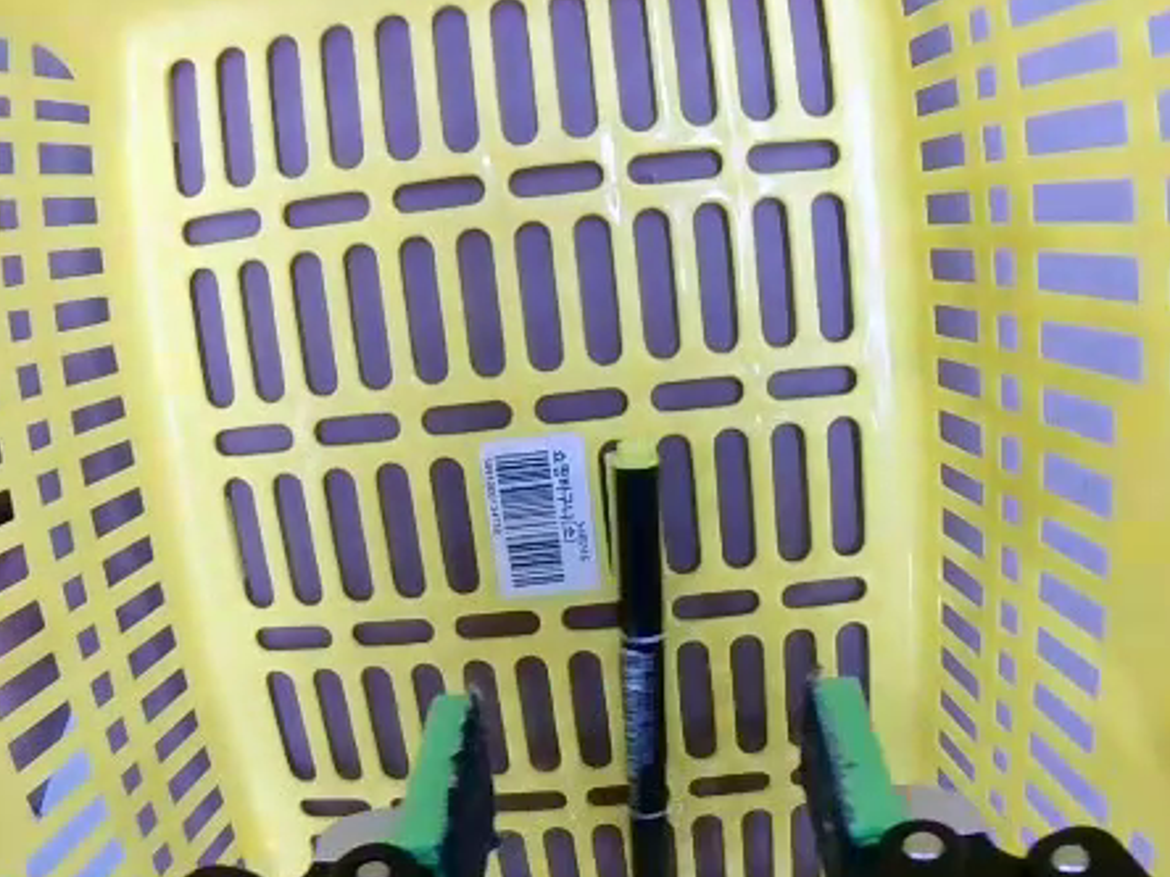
Query: Check whether the width of the white barcode sticker at <541, 520> is under 1 cm.
A: Yes B: No
Result: B
Query: From where this photo was taken, how far away is the white barcode sticker at <541, 520>?
A: 23 cm B: 39 cm
Result: A
Query: How far does the camera sit from the thin black pen at <641, 649>?
A: 22 cm B: 11 cm
Result: A
Query: Longest side of the white barcode sticker at <541, 520> — how long?
A: 2 cm B: 9 cm C: 6 cm D: 4 cm
Result: D
